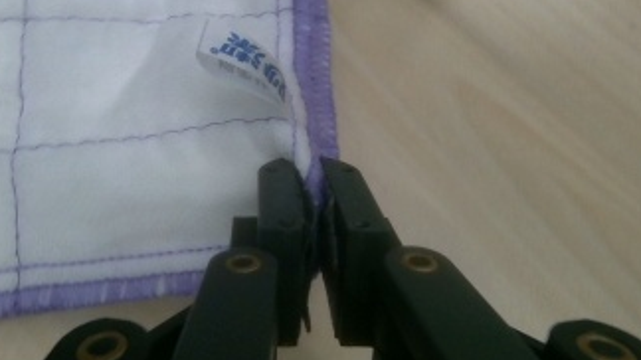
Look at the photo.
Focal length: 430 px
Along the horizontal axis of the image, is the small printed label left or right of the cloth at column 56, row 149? right
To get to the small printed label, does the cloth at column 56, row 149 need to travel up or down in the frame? up
